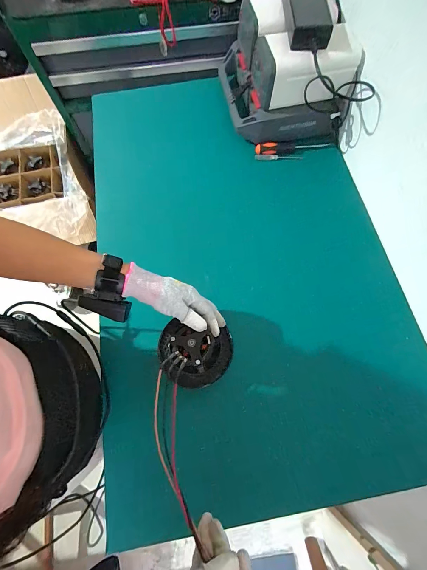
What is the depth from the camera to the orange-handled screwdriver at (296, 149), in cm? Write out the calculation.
Edges: (255, 145), (333, 145)
True size across the line of sight ~ 19.1 cm
Size in the image = 333 - 255 = 78 px
Focal length ~ 260 px
Depth = focal length * true size / size in the image = 260 * 19.1 / 78 = 63.7 cm
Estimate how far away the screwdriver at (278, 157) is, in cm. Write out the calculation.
Edges: (254, 157), (302, 158)
True size across the line of sight ~ 11.6 cm
Size in the image = sqrt((302 - 254)**2 + (158 - 157)**2) = 48 px
Depth = focal length * true size / size in the image = 260 * 11.6 / 48 = 62.8 cm
